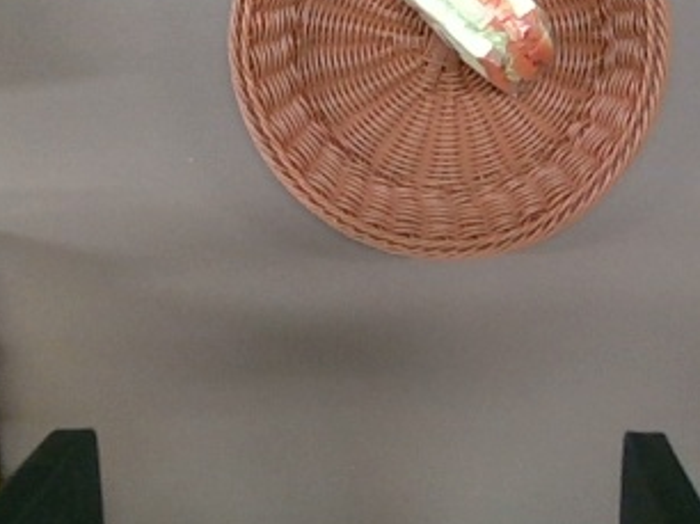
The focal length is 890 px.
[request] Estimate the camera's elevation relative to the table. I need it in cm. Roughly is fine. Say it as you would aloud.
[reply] Sixty-five centimetres
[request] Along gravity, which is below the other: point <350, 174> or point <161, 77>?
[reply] Point <161, 77>
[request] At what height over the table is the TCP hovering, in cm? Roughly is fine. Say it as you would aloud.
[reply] Fifty centimetres
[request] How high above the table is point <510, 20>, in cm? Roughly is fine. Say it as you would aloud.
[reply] Thirteen centimetres
